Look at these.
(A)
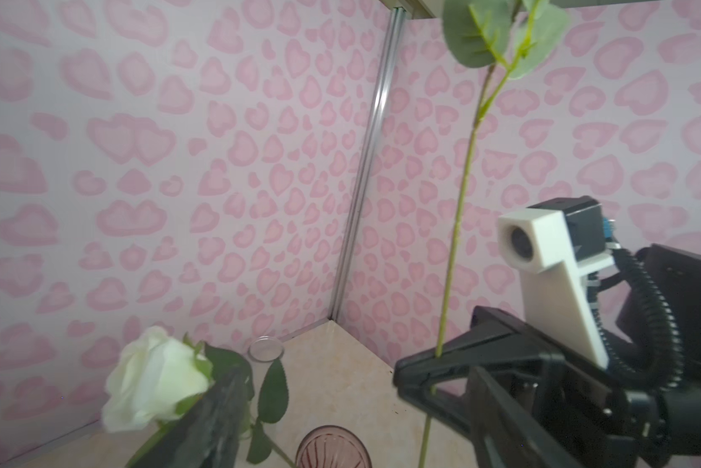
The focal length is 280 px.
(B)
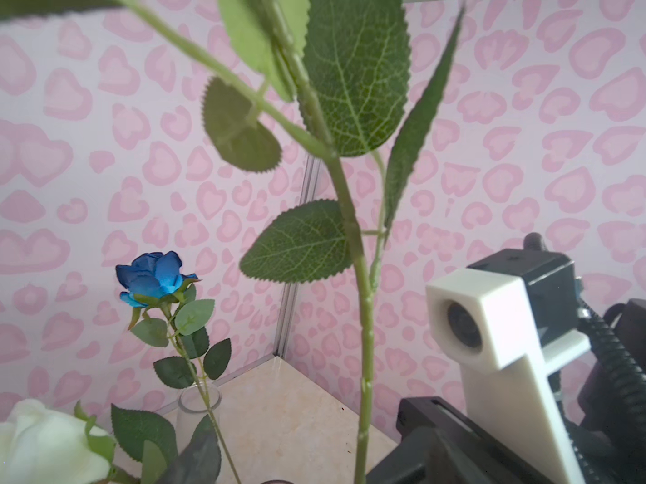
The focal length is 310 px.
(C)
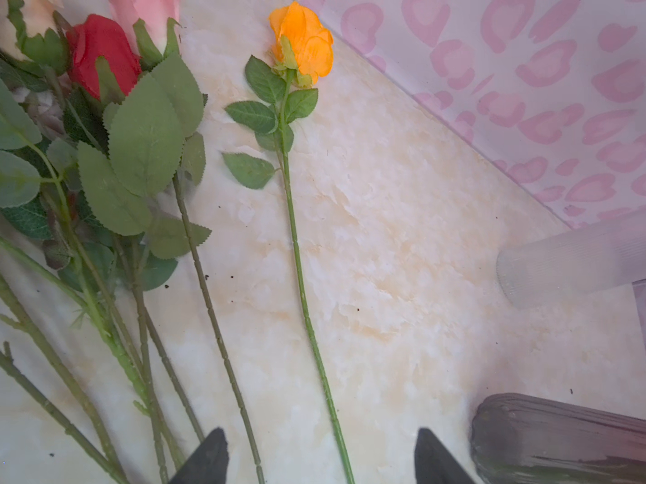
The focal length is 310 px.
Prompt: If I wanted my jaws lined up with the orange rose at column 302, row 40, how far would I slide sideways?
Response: 1.2 cm to the left

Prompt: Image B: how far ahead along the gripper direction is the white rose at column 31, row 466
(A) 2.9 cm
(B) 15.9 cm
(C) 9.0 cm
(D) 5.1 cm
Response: A

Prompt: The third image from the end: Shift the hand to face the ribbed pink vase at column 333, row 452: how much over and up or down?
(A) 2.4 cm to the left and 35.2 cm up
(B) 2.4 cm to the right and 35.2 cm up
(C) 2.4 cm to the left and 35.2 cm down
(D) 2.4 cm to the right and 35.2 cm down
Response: C

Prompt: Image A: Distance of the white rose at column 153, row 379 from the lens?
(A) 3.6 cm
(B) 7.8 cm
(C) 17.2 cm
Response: C

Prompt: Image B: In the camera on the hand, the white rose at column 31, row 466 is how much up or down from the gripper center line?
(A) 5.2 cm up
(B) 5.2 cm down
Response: B

